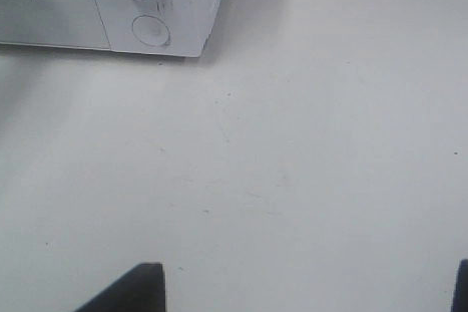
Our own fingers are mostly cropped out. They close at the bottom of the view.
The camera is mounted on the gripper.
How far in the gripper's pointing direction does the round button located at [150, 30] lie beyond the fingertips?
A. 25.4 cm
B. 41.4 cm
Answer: B.
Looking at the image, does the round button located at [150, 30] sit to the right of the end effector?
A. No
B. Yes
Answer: A.
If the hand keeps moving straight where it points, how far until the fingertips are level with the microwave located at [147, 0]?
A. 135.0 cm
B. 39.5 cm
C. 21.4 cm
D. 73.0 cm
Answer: B.
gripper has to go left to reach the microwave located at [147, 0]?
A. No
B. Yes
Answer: B.
